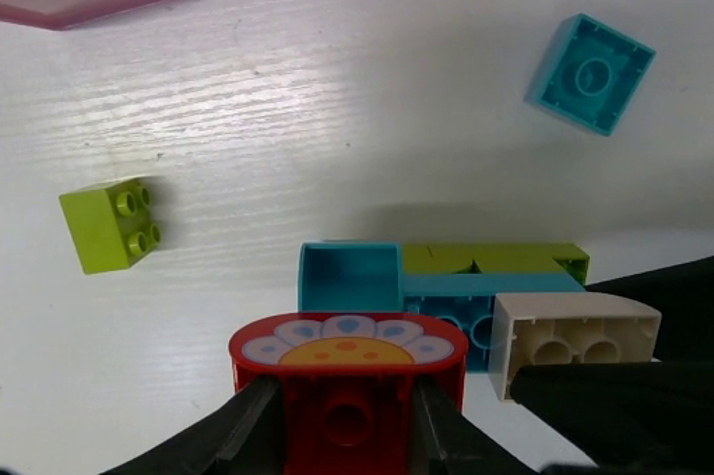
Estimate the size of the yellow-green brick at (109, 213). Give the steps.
Physical size ≈ 3.2 cm
Edges: (102, 184), (123, 268)
Apparent size = √((123 − 102)² + (268 − 184)²) = 87 px
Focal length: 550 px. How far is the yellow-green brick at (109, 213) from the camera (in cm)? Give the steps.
Depth = focal length × physical size / apparent size = 550 × 3.2 / 87 = 20.2 cm
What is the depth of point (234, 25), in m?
0.210
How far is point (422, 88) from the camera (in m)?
0.218
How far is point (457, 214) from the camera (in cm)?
23.7
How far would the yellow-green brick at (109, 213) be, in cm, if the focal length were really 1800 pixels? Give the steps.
Depth = focal length × physical size / apparent size = 1800 × 3.2 / 87 = 66.2 cm
